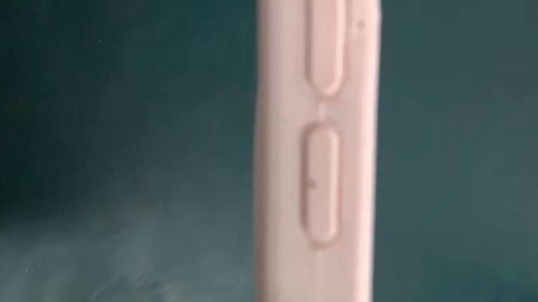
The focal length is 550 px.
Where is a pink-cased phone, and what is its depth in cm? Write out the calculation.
Position in the image: (320, 23)
Edges: (258, 92), (377, 92)
Span in pixels = 377 - 258 = 119 px
Actual span ~ 1.2 cm
Depth = focal length * actual span / span in pixels = 550 * 1.2 / 119 = 5.5 cm
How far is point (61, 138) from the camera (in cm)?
18.2
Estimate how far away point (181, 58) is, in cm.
21.2
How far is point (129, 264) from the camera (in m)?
0.194
